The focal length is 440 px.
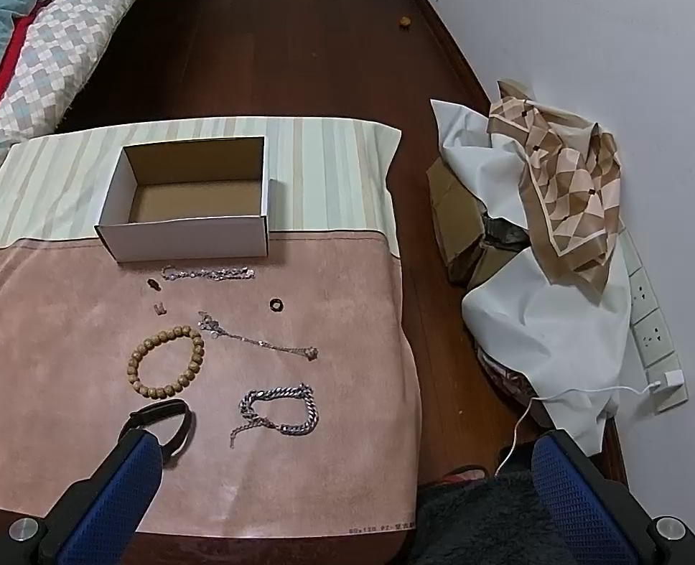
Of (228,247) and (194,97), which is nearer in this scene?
(228,247)

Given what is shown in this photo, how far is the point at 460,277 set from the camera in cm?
96.1

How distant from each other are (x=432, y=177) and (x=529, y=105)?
29.7cm

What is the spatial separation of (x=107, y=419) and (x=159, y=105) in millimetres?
1168

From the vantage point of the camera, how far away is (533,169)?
0.897 m

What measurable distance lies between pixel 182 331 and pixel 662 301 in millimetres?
770

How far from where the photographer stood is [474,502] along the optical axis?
35.3cm

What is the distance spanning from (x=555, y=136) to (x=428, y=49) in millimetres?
904

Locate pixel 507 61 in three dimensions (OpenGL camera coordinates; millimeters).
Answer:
(466, 652, -1121)

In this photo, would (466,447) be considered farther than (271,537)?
Yes

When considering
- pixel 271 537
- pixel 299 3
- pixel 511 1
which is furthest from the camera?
pixel 299 3

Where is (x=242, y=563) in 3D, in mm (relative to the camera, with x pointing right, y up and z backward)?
(-92, -242, -321)

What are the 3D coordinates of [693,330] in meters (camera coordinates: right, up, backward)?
(0.585, -0.072, -0.577)

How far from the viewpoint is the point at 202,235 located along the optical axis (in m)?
0.429

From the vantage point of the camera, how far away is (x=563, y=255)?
743mm

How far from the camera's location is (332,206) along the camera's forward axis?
0.517 m

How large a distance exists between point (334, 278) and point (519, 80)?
3.169ft

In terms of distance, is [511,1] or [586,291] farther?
[511,1]

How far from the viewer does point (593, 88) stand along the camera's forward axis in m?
0.778

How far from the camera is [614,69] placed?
700 mm

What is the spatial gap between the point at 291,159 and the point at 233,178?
0.261 ft

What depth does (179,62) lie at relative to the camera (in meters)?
1.363

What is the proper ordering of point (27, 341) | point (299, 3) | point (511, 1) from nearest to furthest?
point (27, 341), point (511, 1), point (299, 3)
